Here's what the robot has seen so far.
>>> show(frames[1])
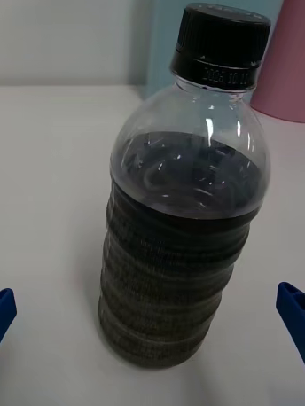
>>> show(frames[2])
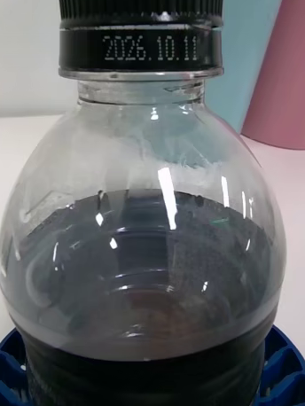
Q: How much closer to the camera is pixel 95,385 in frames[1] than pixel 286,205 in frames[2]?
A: 0.172 meters
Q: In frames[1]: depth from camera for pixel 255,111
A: 0.542 meters
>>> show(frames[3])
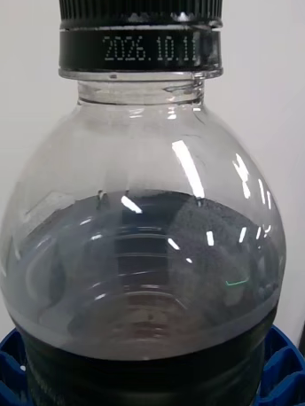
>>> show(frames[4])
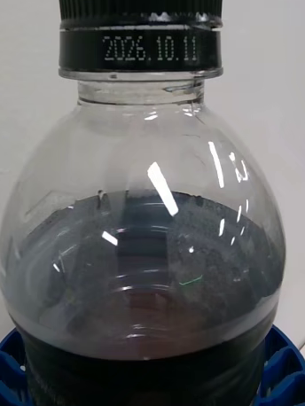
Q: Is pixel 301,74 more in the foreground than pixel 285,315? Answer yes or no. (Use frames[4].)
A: yes
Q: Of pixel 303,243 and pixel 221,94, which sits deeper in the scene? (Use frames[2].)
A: pixel 221,94
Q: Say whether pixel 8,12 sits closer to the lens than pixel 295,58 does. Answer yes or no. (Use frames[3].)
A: yes
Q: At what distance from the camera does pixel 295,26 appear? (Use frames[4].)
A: 0.279 meters
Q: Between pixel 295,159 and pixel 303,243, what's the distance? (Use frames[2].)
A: 0.183 meters
